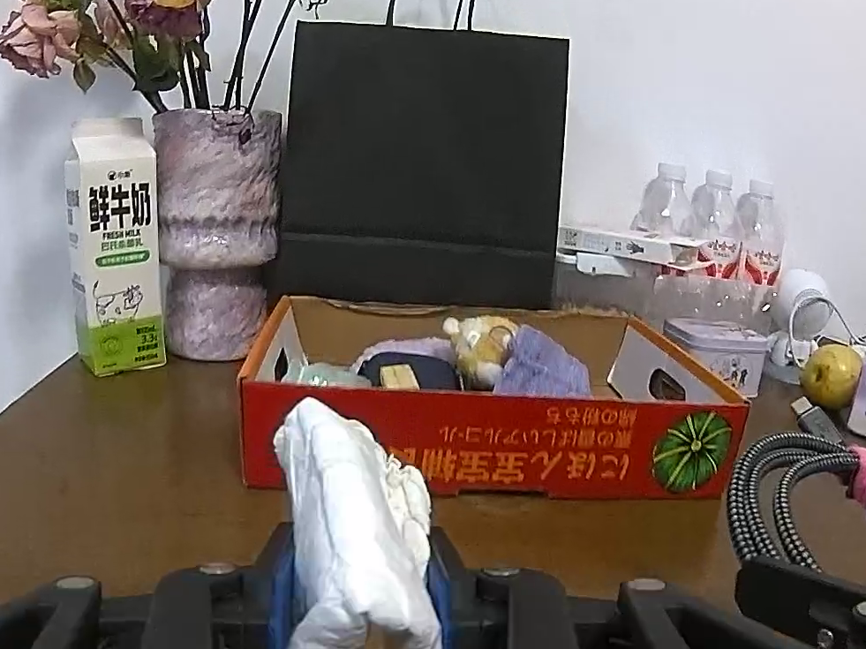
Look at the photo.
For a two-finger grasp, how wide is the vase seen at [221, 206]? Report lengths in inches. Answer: 4.3
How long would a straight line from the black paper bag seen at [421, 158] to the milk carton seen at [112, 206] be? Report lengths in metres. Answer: 0.277
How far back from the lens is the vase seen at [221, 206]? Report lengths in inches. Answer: 22.3
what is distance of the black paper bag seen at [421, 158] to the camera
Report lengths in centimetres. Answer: 56.6
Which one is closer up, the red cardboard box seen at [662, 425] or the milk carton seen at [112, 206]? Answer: red cardboard box
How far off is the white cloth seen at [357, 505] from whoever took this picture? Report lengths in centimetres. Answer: 11.8
